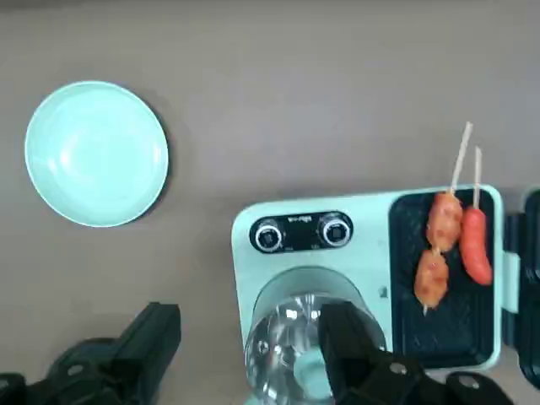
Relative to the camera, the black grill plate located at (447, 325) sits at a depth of 44 cm.
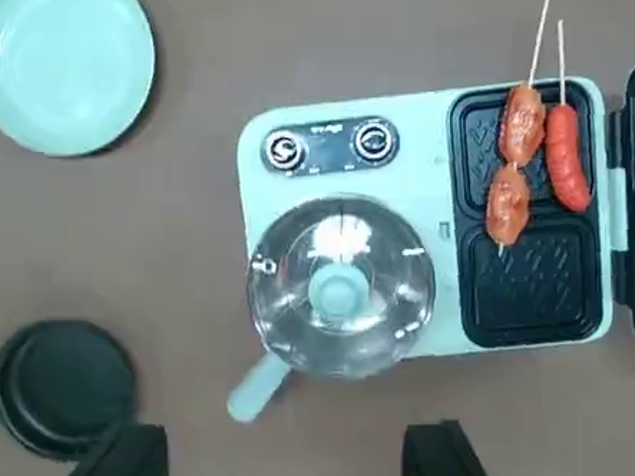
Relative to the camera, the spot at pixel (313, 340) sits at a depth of 47 cm.
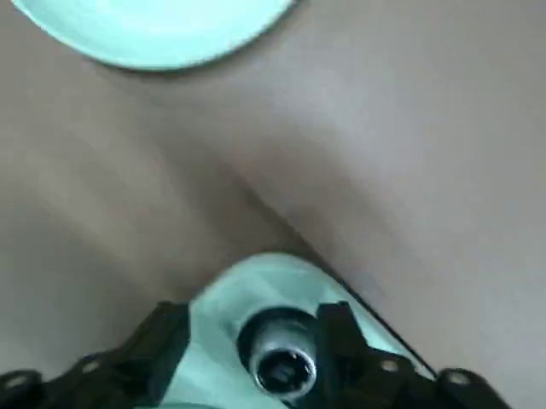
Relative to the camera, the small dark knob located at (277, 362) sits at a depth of 16 cm.
